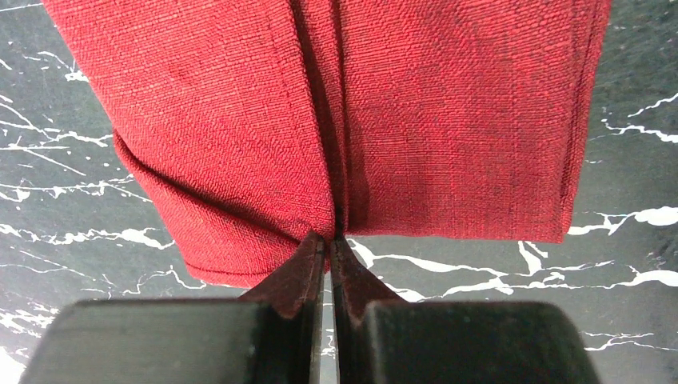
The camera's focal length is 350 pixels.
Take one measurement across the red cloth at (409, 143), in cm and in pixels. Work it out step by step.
Actual size ≈ 17.5 cm
Edge pixels: (114, 143), (584, 143)
Size in the image = 584 - 114 = 470 px
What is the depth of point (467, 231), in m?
0.136
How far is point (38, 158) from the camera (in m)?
0.190
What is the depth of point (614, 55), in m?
0.099
